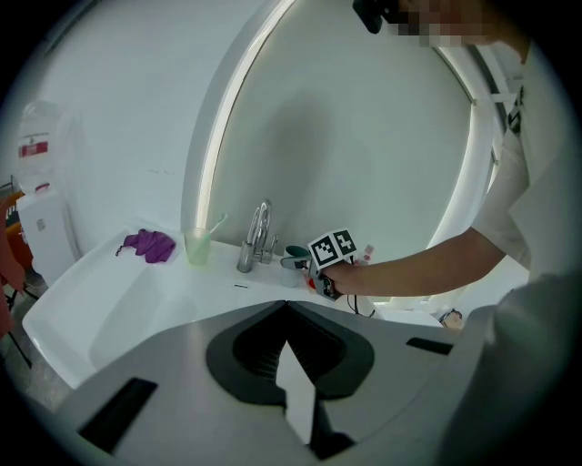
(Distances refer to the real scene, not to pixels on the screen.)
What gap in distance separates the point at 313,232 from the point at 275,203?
22.9cm

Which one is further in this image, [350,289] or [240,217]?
[240,217]

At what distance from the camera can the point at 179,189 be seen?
0.367m

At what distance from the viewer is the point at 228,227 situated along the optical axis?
0.609 meters

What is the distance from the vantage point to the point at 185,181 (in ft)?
1.226

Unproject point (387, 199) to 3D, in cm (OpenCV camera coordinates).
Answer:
(51.7, -17.7, 62.6)

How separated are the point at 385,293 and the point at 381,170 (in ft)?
1.932

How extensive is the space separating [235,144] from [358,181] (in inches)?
22.00

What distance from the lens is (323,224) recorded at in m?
0.650

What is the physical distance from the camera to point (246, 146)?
479 mm

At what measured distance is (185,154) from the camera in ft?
1.067

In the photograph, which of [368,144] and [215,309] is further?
[368,144]

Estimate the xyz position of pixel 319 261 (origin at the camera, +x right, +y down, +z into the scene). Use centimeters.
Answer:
(6.8, 6.5, 30.7)

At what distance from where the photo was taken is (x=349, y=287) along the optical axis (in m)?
0.288

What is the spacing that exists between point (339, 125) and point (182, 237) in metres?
0.771

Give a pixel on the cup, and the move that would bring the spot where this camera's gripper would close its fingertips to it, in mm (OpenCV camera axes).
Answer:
[289,277], offset (-9, 96, 345)

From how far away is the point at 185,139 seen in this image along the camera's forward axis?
0.307 m

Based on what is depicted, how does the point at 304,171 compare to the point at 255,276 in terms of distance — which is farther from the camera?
the point at 304,171
